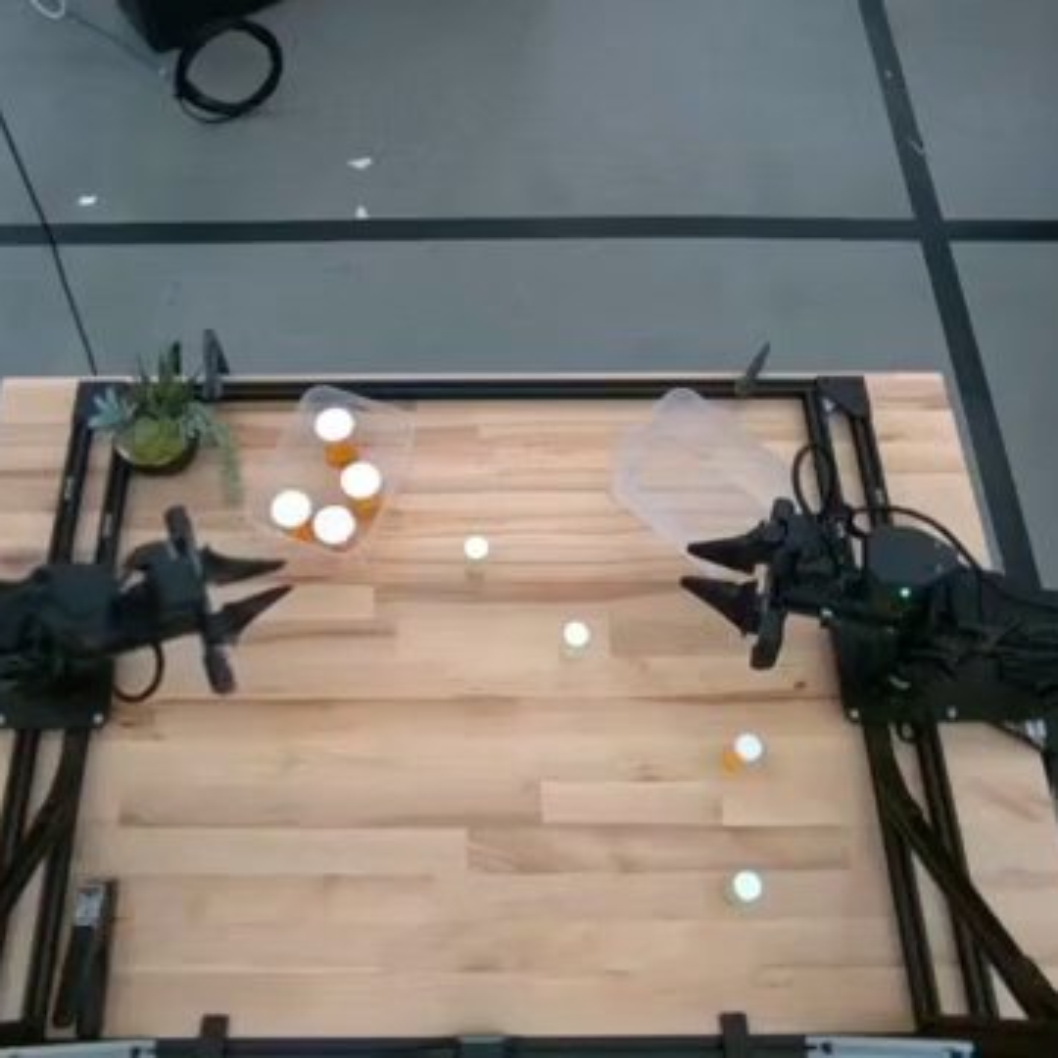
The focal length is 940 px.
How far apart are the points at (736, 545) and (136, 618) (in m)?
0.581
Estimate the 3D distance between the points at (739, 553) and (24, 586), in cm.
66.6
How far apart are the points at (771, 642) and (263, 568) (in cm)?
48.1
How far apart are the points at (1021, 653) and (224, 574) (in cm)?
77.3
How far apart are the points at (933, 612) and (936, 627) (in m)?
0.014
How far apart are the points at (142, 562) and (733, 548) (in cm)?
56.6
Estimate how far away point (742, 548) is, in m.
0.937
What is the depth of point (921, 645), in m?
0.903
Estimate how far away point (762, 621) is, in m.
0.846
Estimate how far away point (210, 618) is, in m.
0.872
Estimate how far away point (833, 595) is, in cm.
87.2
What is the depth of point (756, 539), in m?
0.924
